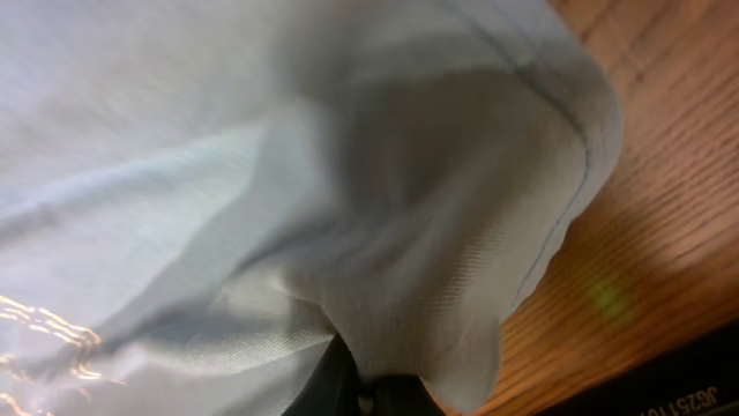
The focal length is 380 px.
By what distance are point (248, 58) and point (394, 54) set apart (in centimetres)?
4.3

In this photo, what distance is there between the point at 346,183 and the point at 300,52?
43 mm

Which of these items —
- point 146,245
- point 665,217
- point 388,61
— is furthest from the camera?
point 146,245

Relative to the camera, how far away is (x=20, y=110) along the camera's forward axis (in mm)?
127

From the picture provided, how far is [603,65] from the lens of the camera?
0.338ft

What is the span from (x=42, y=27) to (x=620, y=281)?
219 mm

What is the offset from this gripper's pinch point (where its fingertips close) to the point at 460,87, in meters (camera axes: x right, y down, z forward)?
(0.027, -0.069, 0.011)

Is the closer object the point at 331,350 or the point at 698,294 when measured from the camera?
the point at 331,350

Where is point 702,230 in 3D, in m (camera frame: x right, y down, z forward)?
(0.118, 0.008, 0.131)

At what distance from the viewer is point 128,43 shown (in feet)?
0.363

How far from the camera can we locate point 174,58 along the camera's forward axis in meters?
0.111

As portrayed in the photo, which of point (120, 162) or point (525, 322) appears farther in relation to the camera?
point (525, 322)

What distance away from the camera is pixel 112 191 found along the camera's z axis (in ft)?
0.466

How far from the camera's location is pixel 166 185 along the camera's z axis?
13.8 cm

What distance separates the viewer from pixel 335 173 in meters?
0.127

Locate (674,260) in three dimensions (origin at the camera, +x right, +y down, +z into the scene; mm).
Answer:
(116, 20, 139)

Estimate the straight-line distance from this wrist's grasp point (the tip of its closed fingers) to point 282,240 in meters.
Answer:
0.063

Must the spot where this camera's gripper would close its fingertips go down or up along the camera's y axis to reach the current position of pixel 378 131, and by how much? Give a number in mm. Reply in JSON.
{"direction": "up", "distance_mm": 58}

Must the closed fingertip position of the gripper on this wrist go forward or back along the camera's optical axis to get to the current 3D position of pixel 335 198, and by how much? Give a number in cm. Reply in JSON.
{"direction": "forward", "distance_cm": 3.5}

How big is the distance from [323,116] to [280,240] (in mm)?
54

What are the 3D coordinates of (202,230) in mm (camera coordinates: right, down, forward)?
(-66, 10, 150)

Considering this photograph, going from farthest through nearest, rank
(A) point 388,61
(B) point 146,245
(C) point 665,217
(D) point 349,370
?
(B) point 146,245 → (C) point 665,217 → (A) point 388,61 → (D) point 349,370

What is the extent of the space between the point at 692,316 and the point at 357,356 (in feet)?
0.503

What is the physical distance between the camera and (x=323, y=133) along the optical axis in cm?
12.2

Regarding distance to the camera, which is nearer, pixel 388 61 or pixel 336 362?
pixel 336 362

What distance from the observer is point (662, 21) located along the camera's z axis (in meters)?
0.096
